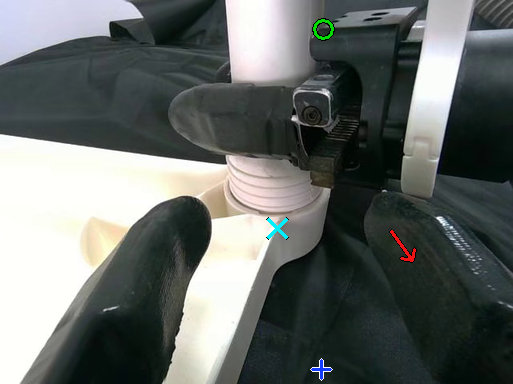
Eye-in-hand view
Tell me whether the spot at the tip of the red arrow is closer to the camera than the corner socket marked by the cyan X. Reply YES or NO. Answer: YES
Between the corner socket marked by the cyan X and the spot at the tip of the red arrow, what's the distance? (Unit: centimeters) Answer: about 9.2 centimeters
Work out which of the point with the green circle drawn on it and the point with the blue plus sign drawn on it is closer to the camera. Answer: the point with the green circle drawn on it
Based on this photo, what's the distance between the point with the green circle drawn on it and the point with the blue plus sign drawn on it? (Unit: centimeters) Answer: about 13.5 centimeters
